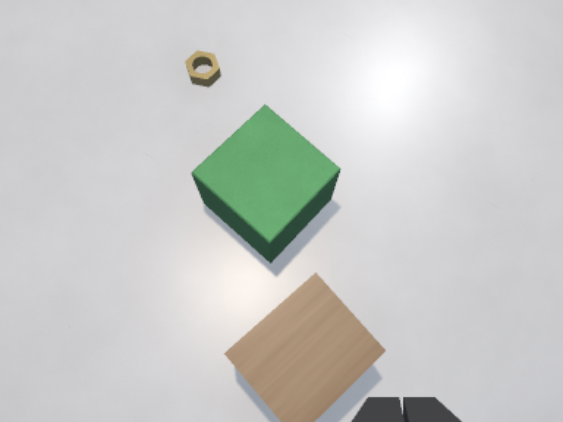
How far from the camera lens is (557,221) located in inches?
13.18

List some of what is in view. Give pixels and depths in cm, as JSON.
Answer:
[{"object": "block", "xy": [266, 182], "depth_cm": 28.3}, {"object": "nut", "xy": [201, 60], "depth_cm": 35.9}]

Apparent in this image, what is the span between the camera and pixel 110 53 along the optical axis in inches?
14.38

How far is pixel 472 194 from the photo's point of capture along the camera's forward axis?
340mm

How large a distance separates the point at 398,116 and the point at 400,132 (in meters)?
0.012

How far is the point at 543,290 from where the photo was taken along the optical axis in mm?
322

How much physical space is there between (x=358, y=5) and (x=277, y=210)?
0.187 m

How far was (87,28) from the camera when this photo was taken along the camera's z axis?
1.215 feet

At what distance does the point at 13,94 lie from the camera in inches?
14.01

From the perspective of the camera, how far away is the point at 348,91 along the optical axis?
360 mm

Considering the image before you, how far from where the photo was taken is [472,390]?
0.306 m

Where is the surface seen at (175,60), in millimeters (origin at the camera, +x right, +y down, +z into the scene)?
(-68, -99, 364)

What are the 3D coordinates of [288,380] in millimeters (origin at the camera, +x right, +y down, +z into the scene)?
(4, 78, 252)
